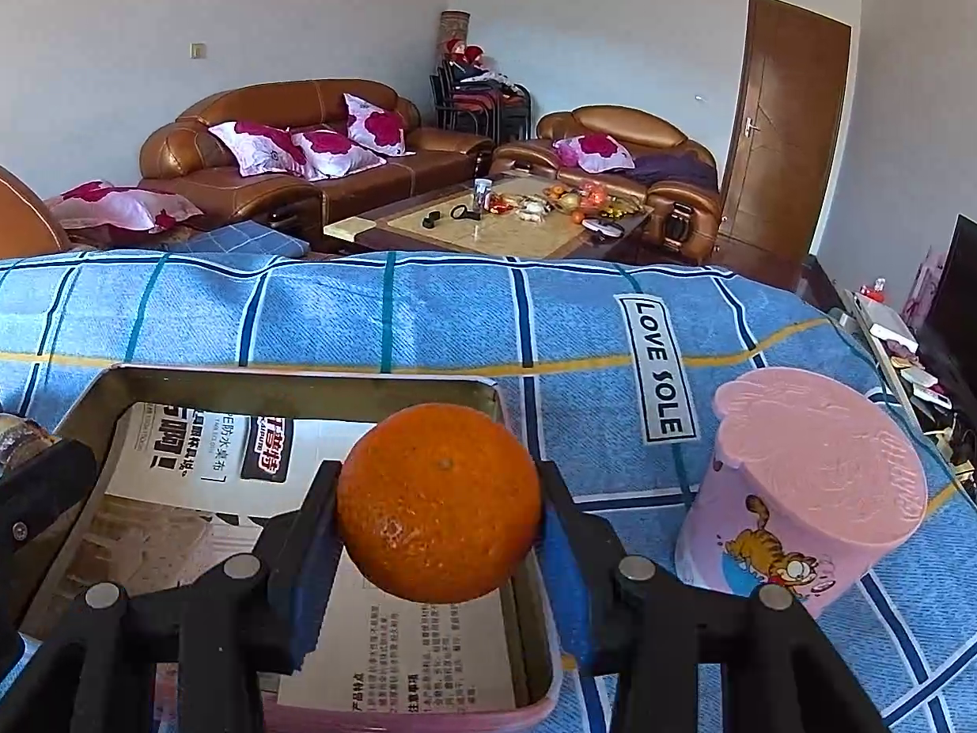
<question>Is the pink cartoon cup near column 813, row 486's pixel column index in the image higher than the bright tangerine near column 439, row 500's? Answer in JSON.</question>
<answer>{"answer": "yes"}</answer>
<question>Passing an item from the spot of the bright tangerine near column 439, row 500 to the spot of the pink cartoon cup near column 813, row 486, which image direction does it move: left or right? Answer in JSON.</question>
<answer>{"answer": "right"}</answer>
